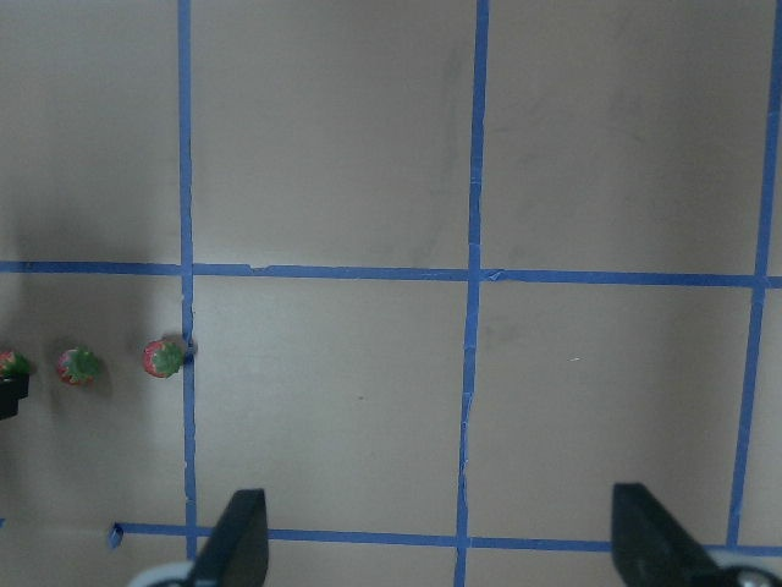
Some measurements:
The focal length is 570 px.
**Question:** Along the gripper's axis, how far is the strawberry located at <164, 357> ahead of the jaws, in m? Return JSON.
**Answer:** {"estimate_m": 0.298}

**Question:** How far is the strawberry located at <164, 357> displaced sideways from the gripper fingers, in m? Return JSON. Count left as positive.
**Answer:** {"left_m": 0.201}

